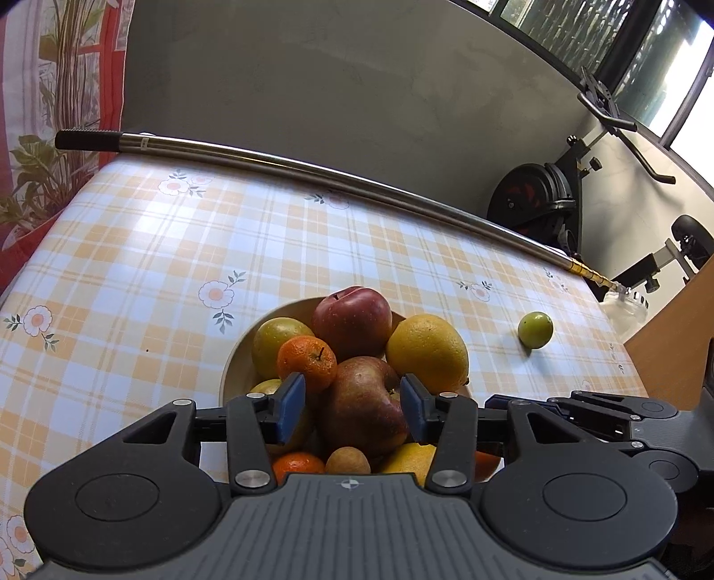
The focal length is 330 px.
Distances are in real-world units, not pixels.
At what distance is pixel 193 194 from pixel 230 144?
115.6cm

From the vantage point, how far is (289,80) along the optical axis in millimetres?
1124

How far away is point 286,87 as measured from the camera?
1.143m

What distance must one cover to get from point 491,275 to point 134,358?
455 millimetres

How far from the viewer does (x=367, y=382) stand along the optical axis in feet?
0.629

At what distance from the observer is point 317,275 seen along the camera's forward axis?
0.334 metres

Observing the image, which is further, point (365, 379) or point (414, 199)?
point (414, 199)

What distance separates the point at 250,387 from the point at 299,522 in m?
0.182

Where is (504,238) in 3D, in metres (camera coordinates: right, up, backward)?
(0.275, 0.113, -0.544)

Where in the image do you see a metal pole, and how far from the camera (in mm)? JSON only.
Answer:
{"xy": [313, 171], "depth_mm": 437}

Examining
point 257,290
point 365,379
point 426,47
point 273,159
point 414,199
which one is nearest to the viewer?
point 365,379

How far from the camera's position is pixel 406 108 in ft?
4.103

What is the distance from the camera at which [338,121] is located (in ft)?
4.203

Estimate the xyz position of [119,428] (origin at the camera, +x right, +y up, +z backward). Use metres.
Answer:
(-0.153, -0.085, -0.171)

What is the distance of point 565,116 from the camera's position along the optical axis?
3.994ft

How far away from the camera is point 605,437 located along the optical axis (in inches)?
6.03

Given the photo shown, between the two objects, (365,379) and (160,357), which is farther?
(160,357)

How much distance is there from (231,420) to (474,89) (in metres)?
1.560
